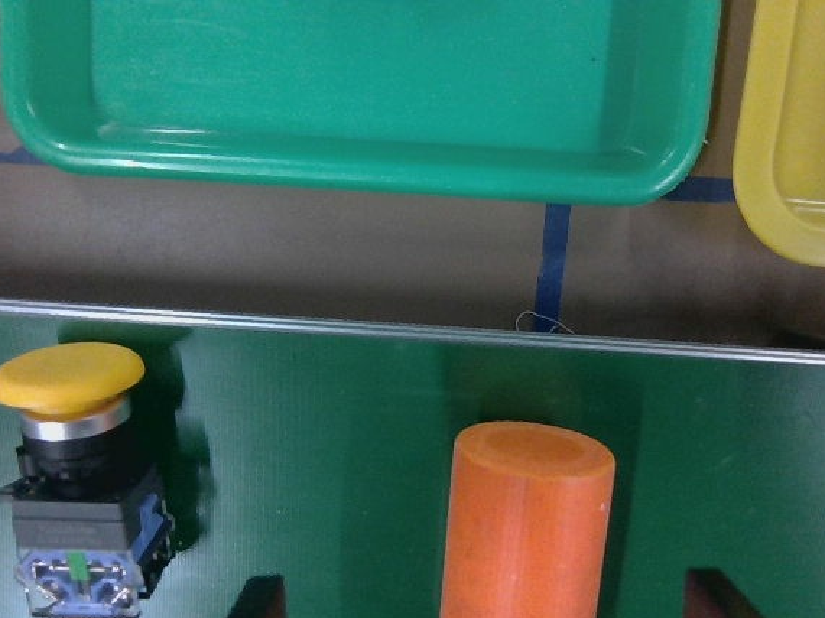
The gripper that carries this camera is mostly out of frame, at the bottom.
The yellow button at (62,381) is at a depth of 18.2 centimeters.
The left-right offset of the yellow button at (62,381) with respect to the end effector is 11.2 centimeters left.
The gripper, to aim squarely at the yellow button at (62,381), must move in the image up.
